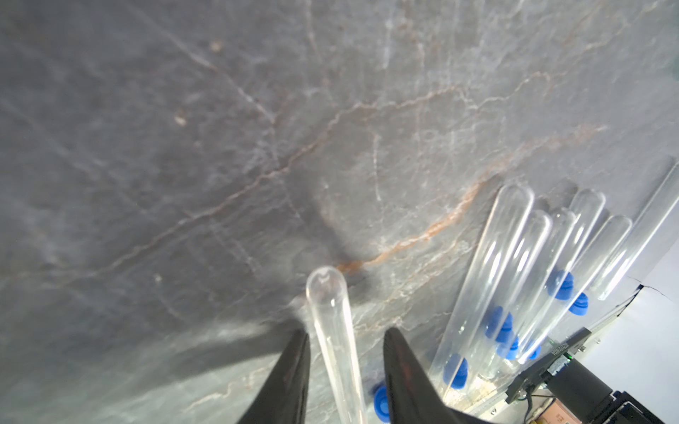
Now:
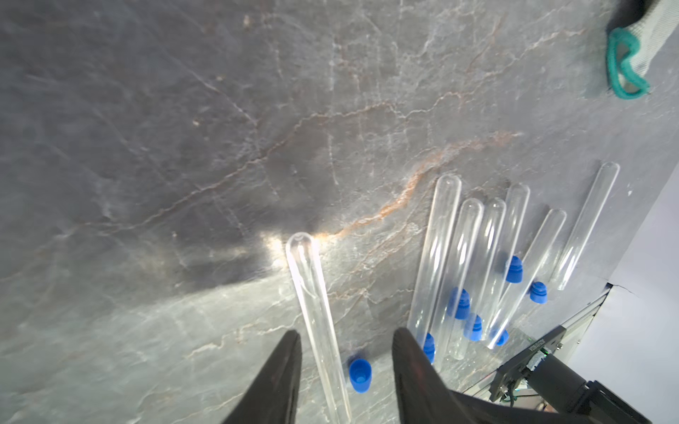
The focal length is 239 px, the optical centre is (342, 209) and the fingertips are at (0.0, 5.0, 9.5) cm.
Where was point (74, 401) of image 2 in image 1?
out of view
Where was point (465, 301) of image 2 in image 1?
[508, 324]
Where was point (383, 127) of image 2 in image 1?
[447, 122]
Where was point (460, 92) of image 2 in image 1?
[550, 71]
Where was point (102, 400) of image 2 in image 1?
out of view
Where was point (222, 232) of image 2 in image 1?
[226, 270]
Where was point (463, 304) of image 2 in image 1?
[507, 327]
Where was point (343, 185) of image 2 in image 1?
[387, 201]
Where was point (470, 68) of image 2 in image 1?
[570, 36]
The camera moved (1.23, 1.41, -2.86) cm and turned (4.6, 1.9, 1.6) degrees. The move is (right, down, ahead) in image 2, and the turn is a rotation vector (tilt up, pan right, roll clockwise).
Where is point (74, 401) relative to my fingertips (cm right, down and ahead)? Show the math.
In image 1: out of view, so can't triangulate
Depth ≈ 9.2 cm
Right of the camera ≈ -10.4 cm
Down from the camera ≈ 6.9 cm
Offset = (right, down, depth) − fingertips = (-10.4, 6.9, 9.2) − (0.0, 5.0, 9.5) = (-10.4, 1.9, -0.3) cm
Is that point where the fingertips would close? no
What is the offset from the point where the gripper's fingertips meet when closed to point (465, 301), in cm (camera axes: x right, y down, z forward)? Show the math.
In image 1: (508, 324)
Lens distortion: small
Corrected for the turn = (508, 324) rotated by (-4.6, -1.9, -1.6) degrees = (507, 341)
Shift in x = 507 − 465 = 42 px
Pixels from centre = 507 − 342 = 165 px
Depth = (focal length × move right − pixels from centre × move ahead) / shift = (239 × 1.23 − 165 × (-2.86)) / 42 = (293.97 − (-471.9)) / 42 = 765.87 / 42 = 18.2 cm
Right of the camera ≈ 9.4 cm
Down from the camera ≈ 6.6 cm
Offset = (right, down, depth) − fingertips = (9.4, 6.6, 18.2) − (0.0, 5.0, 9.5) = (9.4, 1.6, 8.7) cm
Is that point where the fingertips would close? no
